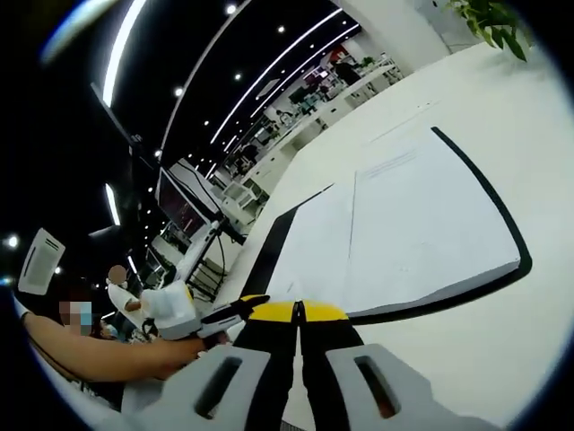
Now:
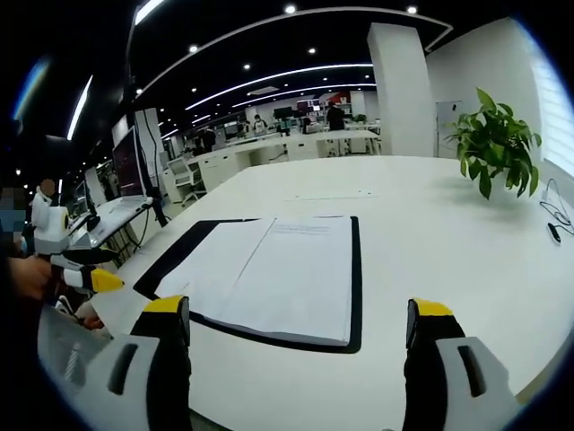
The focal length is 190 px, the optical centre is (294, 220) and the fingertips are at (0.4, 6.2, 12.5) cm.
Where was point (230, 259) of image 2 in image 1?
[330, 233]
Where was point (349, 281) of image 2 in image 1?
[478, 186]
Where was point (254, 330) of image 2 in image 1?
[402, 304]
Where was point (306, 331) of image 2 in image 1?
[468, 273]
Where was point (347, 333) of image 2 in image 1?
[515, 247]
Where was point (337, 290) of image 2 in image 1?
[474, 201]
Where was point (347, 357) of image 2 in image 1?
[528, 280]
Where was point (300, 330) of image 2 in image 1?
[460, 277]
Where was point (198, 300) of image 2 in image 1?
[312, 297]
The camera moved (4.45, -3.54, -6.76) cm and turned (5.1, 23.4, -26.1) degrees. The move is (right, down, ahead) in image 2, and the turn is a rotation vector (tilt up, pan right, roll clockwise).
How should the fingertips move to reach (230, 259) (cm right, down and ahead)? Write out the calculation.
Match in image 1: (330, 233)
Lens distortion: too large to triangulate
Depth by eye ~ 35.5 cm
Right of the camera ~ -12.6 cm
Down from the camera ~ 7.9 cm
From the fingertips = (right, down, depth) - fingertips = (-12.6, 7.9, 35.5) - (0.4, 6.2, 12.5) = (-13.0, 1.7, 23.0) cm
If I closed now, would that point be between the fingertips? no
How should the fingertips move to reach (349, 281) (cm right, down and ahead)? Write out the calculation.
Match in image 1: (478, 186)
Lens distortion: too large to triangulate
Depth by eye ~ 25.9 cm
Right of the camera ~ 8.0 cm
Down from the camera ~ 9.0 cm
From the fingertips = (right, down, depth) - fingertips = (8.0, 9.0, 25.9) - (0.4, 6.2, 12.5) = (7.6, 2.8, 13.4) cm
If I closed now, would that point be between the fingertips? no
